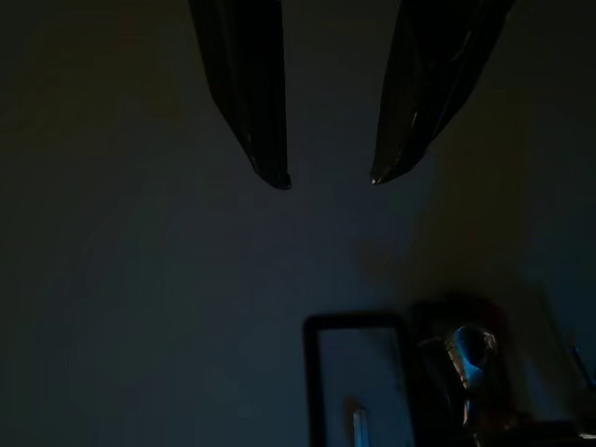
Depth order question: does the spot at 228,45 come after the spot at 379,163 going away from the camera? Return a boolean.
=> false
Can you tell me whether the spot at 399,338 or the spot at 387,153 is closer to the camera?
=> The spot at 387,153, I think.
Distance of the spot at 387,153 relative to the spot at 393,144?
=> Close to 5 millimetres.
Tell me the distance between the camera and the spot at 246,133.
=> 81 millimetres from the camera.
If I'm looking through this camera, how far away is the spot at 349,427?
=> Roughly 229 millimetres.
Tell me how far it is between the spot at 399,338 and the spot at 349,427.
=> About 65 millimetres.
